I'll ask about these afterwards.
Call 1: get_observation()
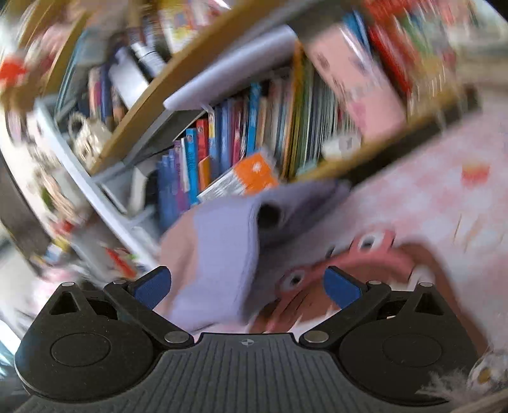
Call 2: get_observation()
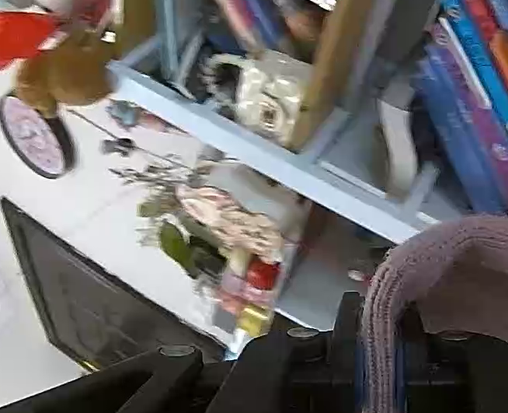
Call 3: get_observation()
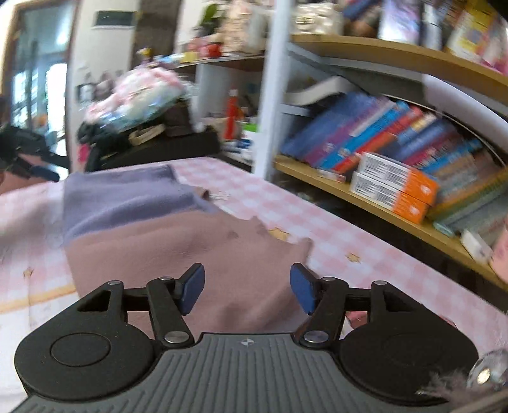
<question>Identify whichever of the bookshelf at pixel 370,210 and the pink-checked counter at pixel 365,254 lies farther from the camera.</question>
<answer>the bookshelf</answer>
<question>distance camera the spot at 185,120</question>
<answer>606 mm</answer>
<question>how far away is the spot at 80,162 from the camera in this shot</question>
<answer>2012 mm</answer>
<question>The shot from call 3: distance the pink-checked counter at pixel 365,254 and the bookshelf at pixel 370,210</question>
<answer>107 mm</answer>
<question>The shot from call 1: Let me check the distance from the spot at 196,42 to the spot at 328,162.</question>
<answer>281 mm</answer>
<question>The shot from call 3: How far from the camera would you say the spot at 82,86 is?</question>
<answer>1770 mm</answer>
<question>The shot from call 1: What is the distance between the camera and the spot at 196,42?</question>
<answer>291 mm</answer>
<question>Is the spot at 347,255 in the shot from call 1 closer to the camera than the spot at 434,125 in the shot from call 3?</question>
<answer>yes</answer>
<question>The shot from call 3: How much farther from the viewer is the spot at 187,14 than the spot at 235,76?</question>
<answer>264 mm</answer>
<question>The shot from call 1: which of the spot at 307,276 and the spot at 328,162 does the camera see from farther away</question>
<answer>the spot at 328,162</answer>
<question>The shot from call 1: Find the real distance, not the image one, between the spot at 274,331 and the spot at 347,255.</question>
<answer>105 mm</answer>
